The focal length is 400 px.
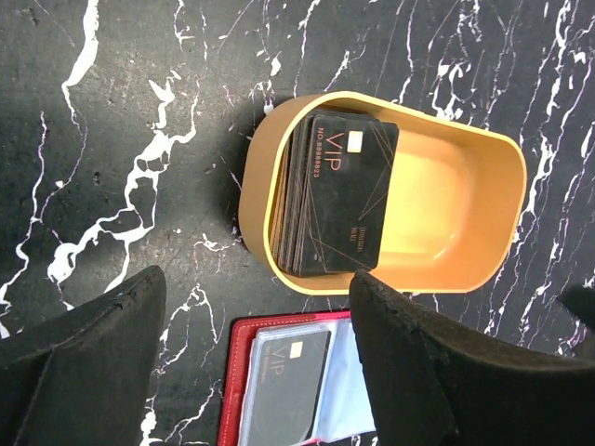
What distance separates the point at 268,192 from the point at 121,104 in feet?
0.264

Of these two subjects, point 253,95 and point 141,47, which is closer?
point 141,47

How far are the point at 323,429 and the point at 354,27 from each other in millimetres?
268

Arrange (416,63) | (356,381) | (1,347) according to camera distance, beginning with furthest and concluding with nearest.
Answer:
(356,381) > (416,63) > (1,347)

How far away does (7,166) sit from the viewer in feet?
0.536

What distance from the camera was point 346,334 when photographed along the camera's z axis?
0.911 ft

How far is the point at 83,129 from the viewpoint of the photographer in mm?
175

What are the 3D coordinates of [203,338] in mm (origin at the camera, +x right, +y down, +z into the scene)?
(-56, 68, 232)

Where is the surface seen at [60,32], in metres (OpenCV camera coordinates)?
(-0.101, -0.082, 0.162)

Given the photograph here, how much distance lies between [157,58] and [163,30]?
1.3 cm

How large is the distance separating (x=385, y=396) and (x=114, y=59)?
0.174 meters

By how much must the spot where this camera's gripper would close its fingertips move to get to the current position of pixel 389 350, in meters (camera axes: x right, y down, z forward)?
(0.039, 0.013, -0.044)

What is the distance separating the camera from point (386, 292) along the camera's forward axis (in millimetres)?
115

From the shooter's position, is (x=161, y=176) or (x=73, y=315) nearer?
(x=73, y=315)

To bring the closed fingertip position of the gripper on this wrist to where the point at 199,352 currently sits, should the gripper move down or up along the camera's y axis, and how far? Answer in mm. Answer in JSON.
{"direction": "down", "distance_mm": 58}

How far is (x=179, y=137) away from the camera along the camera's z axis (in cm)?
19.8

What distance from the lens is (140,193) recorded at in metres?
0.195

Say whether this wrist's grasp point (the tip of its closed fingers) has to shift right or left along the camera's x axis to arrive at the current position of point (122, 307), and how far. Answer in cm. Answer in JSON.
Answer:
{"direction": "left", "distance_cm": 2.9}

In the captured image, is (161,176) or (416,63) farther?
(416,63)

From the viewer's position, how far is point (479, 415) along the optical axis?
6.2 centimetres

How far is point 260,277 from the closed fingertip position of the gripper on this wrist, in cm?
9.5

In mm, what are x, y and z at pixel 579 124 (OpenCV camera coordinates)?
(243, -85, 368)

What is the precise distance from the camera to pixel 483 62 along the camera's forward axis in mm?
292

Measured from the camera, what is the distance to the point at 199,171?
0.680ft

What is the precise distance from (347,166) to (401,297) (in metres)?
0.117

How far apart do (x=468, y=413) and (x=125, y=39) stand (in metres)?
0.190

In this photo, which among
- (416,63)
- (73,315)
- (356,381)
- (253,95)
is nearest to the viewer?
(73,315)
